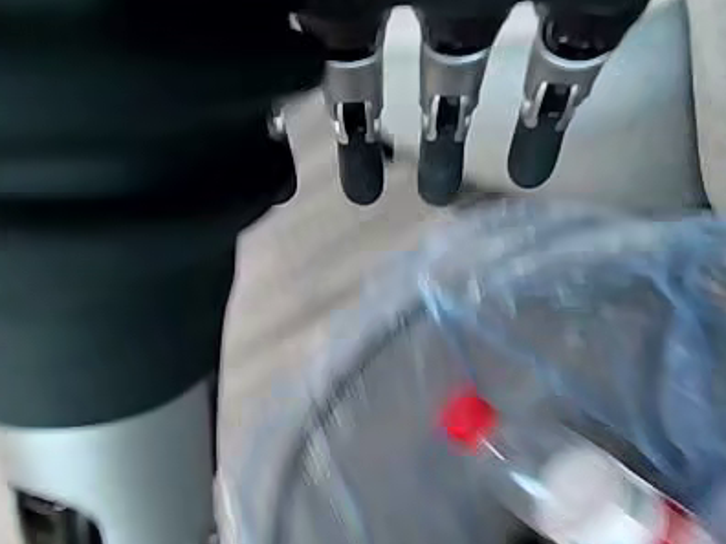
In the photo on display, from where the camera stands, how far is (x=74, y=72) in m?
0.048

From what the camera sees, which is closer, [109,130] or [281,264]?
[109,130]

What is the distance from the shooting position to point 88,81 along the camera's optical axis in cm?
4.9

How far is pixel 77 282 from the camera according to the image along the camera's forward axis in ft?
0.184

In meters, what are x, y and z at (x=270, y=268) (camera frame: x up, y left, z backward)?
(0.005, 0.117, -0.731)

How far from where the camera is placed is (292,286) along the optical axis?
2.266 ft

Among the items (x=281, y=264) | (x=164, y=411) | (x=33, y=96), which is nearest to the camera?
(x=33, y=96)

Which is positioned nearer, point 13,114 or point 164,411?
point 13,114

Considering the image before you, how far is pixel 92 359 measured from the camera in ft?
0.201

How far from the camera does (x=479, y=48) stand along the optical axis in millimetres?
129

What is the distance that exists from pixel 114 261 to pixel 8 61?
1.9 cm

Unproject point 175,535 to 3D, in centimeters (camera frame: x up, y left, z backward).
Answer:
(-4.0, 2.8, -8.4)

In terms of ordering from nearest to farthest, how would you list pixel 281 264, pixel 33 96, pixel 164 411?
pixel 33 96
pixel 164 411
pixel 281 264

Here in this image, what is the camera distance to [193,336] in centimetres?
6.7

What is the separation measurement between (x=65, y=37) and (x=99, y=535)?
0.212ft

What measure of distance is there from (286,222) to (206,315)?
0.721m

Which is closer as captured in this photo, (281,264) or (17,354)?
(17,354)

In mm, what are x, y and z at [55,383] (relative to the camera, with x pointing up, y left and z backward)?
(-12, 34, -62)

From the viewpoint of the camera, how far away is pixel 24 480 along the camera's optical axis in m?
0.073

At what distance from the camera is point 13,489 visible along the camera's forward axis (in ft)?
0.253

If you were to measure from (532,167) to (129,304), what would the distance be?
0.425 feet

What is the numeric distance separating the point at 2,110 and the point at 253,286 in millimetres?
682
